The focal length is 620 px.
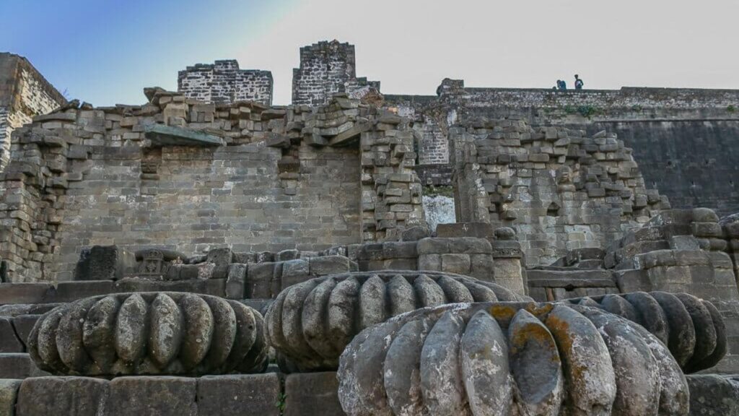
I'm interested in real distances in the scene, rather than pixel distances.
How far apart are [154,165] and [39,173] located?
104 inches

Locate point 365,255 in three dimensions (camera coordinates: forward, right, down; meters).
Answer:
(7.63, -0.05, 0.59)

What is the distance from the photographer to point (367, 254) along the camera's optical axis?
7.62 m

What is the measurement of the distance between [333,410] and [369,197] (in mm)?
11520

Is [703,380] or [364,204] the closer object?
[703,380]

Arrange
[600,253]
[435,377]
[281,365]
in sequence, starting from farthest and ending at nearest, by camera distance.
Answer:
[600,253]
[281,365]
[435,377]

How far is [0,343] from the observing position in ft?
18.1

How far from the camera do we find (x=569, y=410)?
2162 millimetres

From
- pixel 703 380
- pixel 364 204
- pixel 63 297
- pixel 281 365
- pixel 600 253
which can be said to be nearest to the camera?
pixel 703 380

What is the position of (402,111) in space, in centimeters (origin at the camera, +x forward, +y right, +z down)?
(3014, 161, -472)

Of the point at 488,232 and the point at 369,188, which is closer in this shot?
the point at 488,232

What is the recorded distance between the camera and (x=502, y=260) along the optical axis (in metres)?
7.57

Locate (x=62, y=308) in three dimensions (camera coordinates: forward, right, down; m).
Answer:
(3.64, -1.82, 0.60)

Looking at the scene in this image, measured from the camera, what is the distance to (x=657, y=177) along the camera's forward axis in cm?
2825

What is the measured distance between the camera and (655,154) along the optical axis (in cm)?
2900

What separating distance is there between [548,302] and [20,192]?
1485cm

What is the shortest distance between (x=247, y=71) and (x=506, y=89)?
12809 mm

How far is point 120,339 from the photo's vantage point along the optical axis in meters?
3.40

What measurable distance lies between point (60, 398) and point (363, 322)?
67.5 inches

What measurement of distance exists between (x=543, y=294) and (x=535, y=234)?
6336 millimetres

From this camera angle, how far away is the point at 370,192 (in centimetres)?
1486

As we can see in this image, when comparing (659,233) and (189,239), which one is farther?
(189,239)

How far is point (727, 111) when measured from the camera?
31.0 m
